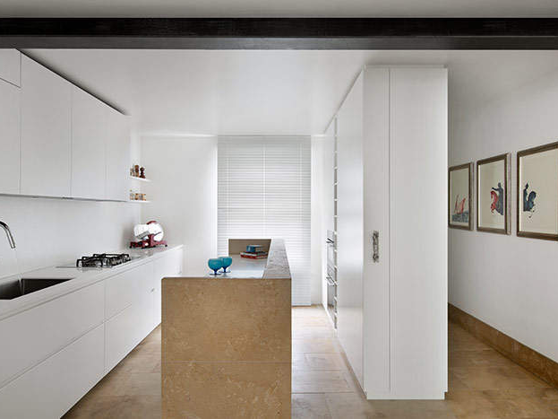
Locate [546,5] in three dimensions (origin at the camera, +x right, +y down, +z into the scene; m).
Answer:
(1.41, -1.07, 1.97)

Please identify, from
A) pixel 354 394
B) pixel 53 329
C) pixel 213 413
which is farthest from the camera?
pixel 354 394

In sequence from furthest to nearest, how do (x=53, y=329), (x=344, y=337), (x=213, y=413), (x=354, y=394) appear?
1. (x=344, y=337)
2. (x=354, y=394)
3. (x=53, y=329)
4. (x=213, y=413)

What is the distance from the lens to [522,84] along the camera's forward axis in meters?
3.23

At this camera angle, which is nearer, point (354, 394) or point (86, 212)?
point (354, 394)

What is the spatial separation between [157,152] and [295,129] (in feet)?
6.90

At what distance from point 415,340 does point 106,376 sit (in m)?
2.56

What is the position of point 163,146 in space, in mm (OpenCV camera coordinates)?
(-1730, -937, 5374)

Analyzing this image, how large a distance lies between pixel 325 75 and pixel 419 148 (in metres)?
0.93

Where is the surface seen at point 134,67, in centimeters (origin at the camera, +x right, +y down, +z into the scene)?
(-110, -108, 273)

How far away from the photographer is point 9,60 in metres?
2.22

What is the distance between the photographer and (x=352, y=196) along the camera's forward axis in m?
3.06

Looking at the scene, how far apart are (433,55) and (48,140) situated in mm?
2806

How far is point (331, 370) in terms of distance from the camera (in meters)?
3.24

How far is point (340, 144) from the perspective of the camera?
366 cm

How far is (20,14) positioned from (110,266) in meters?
1.98

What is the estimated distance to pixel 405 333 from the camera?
2691 mm

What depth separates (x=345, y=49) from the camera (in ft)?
7.36

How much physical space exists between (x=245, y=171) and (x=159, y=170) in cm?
129

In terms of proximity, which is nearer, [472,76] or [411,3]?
[411,3]

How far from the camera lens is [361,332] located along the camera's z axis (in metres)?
2.75

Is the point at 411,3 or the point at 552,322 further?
the point at 552,322

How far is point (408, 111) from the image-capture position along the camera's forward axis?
270 cm
